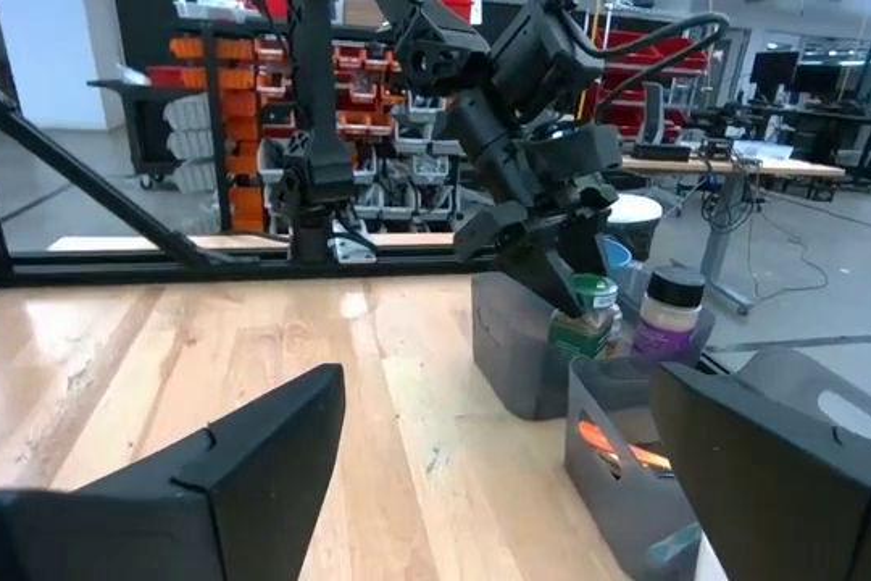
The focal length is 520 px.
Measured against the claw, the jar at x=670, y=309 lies right.
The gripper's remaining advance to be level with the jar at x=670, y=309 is 31.0cm.
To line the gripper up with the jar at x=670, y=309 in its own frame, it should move 17.9cm to the right and 11.1cm down.
